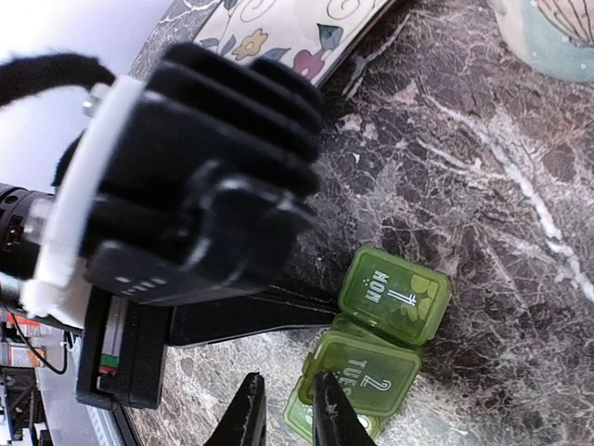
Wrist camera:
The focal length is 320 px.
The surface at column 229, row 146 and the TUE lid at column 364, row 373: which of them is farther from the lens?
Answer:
TUE lid at column 364, row 373
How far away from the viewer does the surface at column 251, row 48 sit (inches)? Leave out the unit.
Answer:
9.0
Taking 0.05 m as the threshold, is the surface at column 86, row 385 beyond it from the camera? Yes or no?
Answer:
Yes
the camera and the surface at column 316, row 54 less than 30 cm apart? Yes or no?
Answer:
Yes
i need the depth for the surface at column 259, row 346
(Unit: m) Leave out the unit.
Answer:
0.176
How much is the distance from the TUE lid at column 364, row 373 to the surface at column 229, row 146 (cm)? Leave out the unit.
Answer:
9.8
